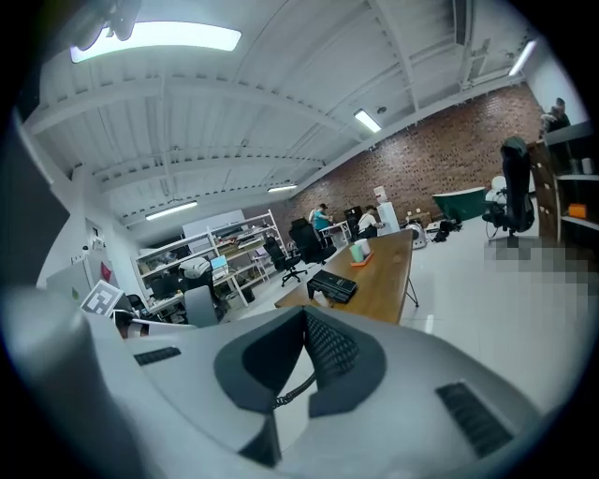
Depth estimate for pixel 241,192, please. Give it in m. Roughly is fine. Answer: 3.9
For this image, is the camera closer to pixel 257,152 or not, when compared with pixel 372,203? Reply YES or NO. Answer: YES
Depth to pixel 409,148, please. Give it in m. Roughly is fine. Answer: 2.4
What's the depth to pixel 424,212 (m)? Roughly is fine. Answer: 2.6
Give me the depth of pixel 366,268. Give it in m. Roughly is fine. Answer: 0.7
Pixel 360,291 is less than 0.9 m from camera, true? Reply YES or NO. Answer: YES
